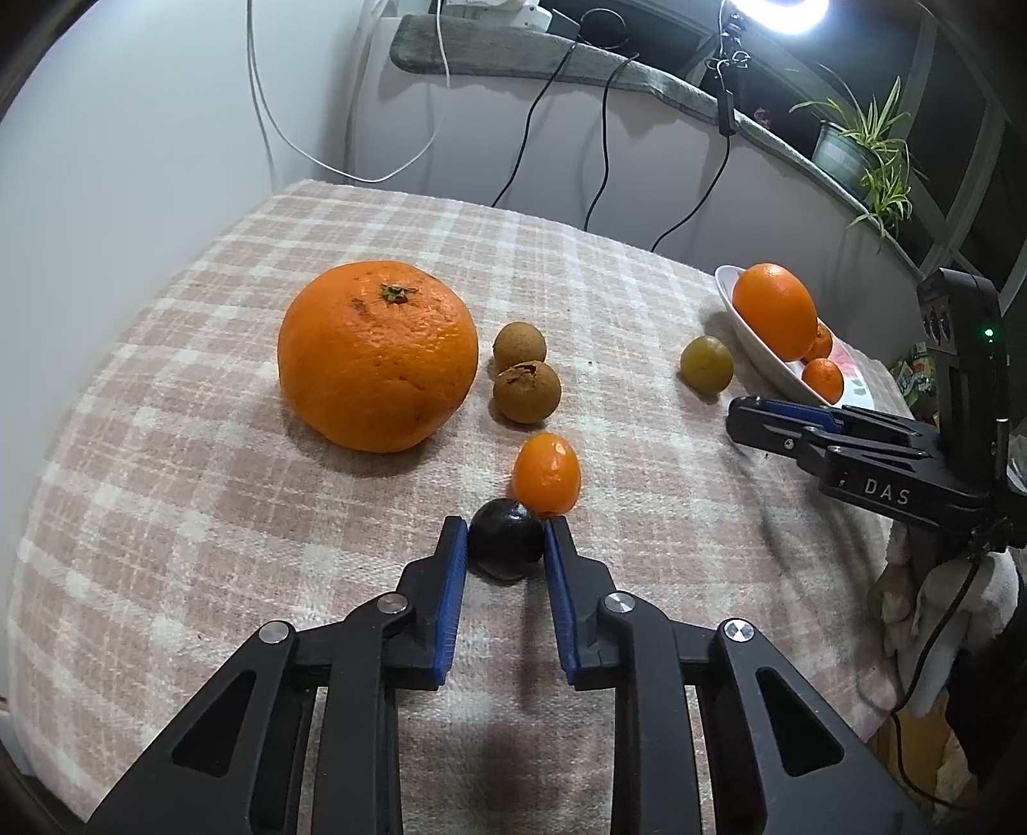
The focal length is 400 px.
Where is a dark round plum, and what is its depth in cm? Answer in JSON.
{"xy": [504, 537], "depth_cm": 10.9}
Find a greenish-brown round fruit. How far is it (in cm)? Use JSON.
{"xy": [707, 367], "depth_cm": 19.6}
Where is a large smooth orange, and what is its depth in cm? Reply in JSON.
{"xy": [376, 340], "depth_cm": 10.7}
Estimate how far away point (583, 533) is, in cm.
13.7
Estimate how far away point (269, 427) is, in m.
0.132
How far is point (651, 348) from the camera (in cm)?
22.5
